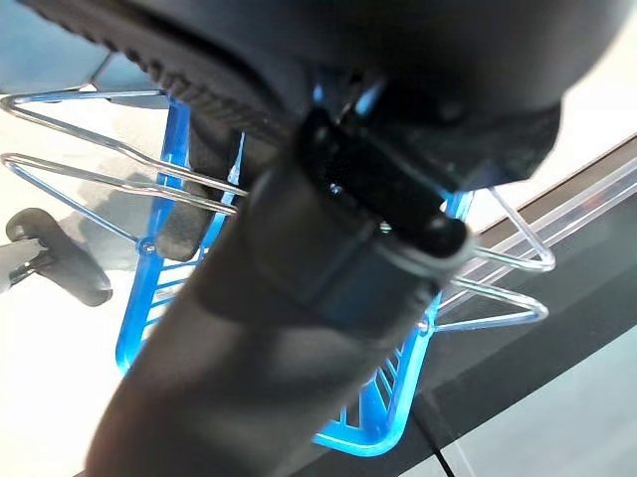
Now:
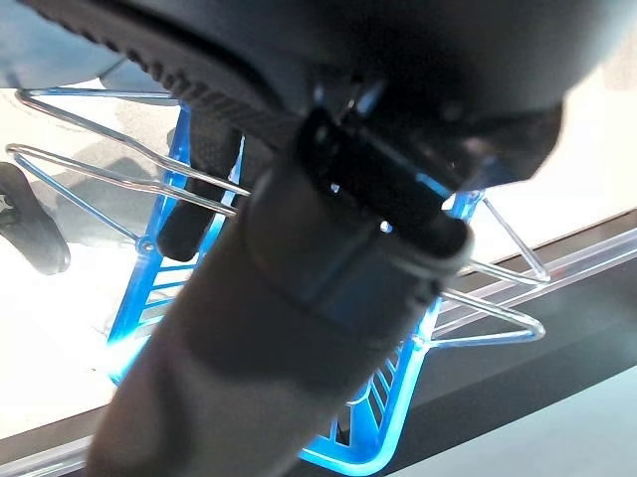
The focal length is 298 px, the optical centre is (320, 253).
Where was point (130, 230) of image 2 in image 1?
hidden
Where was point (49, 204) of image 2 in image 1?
[76, 234]
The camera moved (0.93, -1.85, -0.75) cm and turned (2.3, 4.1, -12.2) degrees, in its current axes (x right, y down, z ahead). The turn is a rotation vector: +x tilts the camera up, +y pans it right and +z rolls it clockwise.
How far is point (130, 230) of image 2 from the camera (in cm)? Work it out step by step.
In image 1: hidden, so can't triangulate
Depth: about 43.9 cm
